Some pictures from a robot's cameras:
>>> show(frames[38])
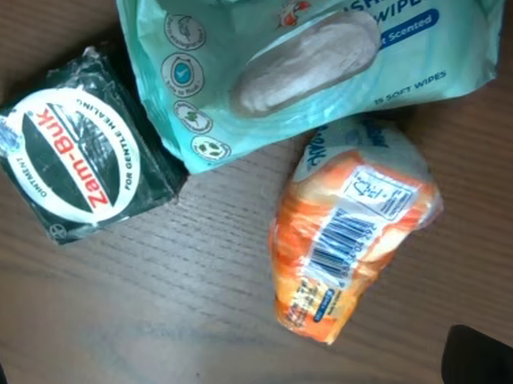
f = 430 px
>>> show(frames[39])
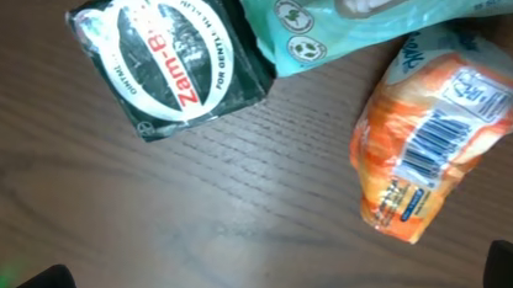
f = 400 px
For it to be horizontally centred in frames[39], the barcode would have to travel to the left.
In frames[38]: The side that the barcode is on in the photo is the right.
